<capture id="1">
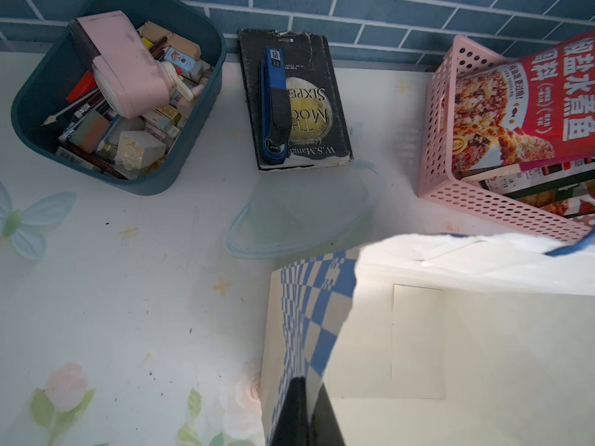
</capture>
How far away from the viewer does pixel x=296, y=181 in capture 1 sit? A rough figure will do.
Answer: 15 in
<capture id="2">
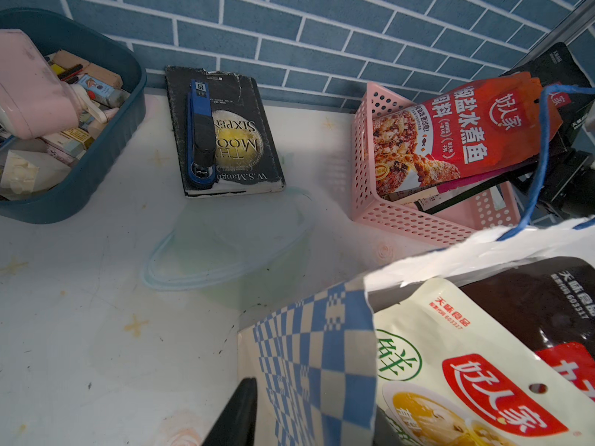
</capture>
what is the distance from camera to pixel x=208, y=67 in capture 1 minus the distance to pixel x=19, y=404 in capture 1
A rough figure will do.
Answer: 5 in
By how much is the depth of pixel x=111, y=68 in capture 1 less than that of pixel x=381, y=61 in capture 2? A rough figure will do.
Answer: 9 in
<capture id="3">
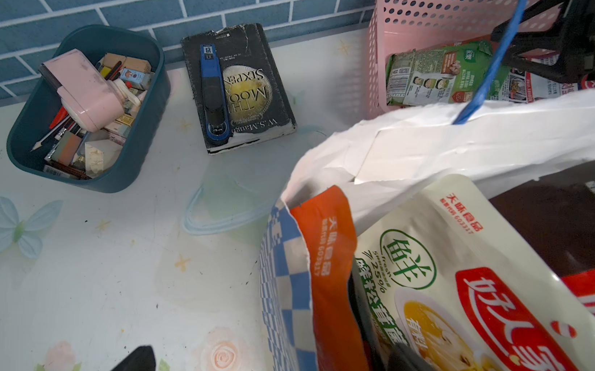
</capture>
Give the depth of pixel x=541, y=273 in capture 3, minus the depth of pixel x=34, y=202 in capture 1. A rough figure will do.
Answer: -8 in
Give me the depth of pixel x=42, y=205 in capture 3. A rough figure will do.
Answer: 13 in
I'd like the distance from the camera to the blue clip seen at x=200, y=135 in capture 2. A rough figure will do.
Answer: 13 in
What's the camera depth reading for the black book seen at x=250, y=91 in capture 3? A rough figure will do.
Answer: 16 in
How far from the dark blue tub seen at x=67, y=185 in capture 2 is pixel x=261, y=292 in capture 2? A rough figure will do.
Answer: 9 in
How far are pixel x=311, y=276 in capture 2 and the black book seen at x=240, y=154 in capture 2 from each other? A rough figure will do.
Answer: 8 in
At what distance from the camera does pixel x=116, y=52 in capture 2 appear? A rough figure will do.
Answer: 14 in
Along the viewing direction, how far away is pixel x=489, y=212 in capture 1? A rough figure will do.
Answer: 16 in
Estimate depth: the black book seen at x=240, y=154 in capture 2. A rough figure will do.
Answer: 15 in
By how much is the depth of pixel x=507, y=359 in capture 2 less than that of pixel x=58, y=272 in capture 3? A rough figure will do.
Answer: 6 in
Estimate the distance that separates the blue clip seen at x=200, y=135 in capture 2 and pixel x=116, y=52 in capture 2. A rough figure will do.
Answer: 6 in
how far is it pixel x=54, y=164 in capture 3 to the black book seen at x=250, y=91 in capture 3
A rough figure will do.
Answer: 12 in
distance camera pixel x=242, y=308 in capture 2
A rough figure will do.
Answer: 13 in
